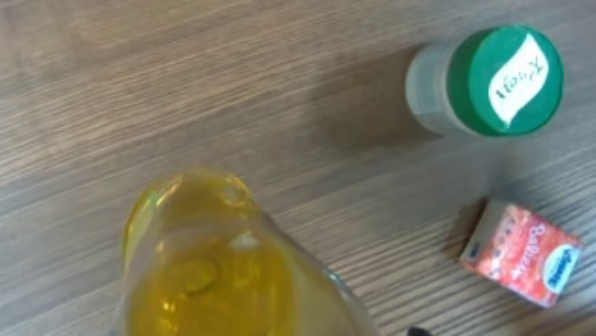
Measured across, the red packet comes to 2 inches.
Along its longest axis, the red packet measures 3 inches.
